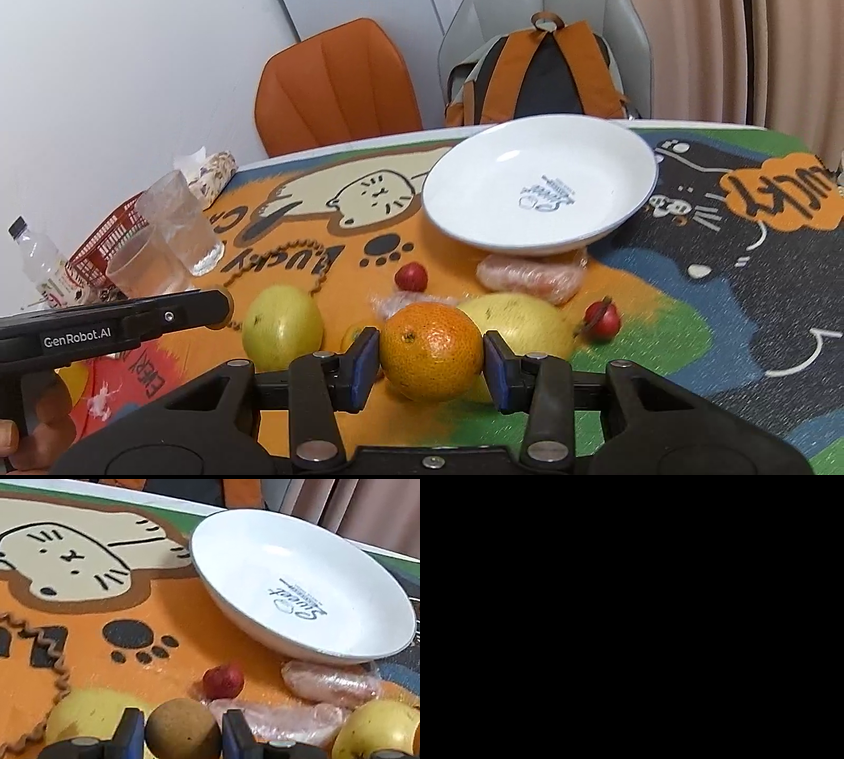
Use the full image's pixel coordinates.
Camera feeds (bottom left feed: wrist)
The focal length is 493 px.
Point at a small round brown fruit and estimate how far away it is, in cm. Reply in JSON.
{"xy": [182, 737], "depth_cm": 12.9}
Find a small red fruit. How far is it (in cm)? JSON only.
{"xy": [224, 681], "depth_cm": 30.9}
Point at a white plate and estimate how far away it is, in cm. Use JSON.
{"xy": [303, 587], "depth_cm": 45.2}
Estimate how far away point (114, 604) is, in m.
0.373
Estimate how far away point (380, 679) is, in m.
0.356
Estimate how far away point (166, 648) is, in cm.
34.9
